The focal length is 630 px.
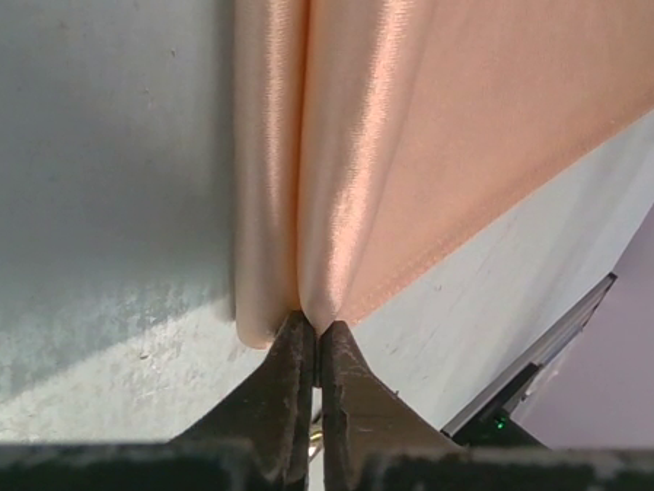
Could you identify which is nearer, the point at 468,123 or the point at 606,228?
the point at 468,123

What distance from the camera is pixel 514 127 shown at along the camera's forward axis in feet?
0.669

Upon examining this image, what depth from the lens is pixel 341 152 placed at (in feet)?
0.416

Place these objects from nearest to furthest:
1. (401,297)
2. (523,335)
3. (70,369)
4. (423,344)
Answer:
(70,369) → (401,297) → (423,344) → (523,335)

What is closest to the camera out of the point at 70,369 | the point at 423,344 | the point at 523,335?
the point at 70,369

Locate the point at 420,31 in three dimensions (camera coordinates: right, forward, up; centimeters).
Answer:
(1.9, 12.9, 4.4)

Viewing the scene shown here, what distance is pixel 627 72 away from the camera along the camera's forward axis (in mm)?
247

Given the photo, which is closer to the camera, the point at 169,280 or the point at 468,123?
the point at 169,280

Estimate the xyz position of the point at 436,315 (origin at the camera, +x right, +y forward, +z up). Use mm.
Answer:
(50, 283, -32)

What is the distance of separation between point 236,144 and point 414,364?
0.208 meters

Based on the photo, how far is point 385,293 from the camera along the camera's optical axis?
197 millimetres

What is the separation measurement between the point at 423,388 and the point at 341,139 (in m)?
0.243

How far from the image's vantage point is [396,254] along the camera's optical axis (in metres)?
0.188

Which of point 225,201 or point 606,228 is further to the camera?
point 606,228

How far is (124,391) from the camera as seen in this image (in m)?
0.135

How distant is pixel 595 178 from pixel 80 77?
1.125ft

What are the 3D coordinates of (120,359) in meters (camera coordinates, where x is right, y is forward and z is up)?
(-0.042, 0.128, -0.023)

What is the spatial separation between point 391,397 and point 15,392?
6.8 cm

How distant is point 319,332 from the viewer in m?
0.131

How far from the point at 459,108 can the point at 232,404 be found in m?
0.113

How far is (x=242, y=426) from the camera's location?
0.082 m

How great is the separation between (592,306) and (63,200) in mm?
714

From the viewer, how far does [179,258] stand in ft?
0.408
